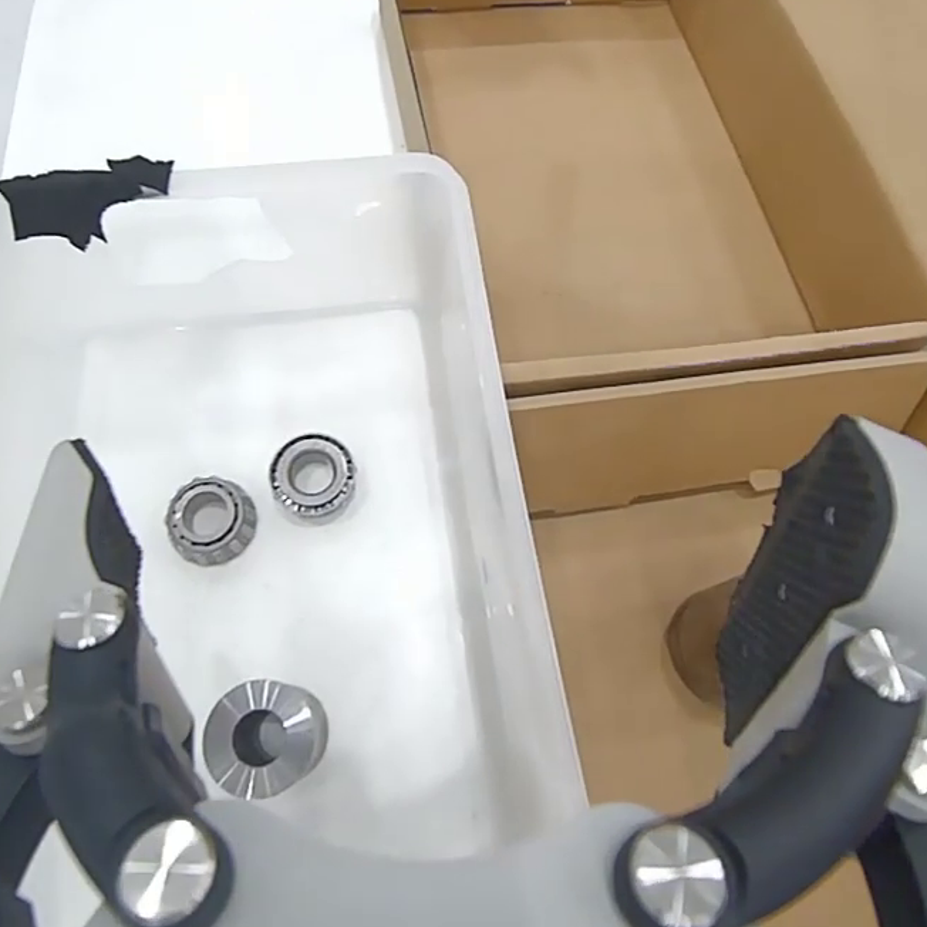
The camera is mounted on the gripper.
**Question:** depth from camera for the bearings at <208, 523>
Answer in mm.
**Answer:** 302 mm.

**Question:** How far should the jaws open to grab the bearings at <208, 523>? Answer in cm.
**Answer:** 3.7 cm.

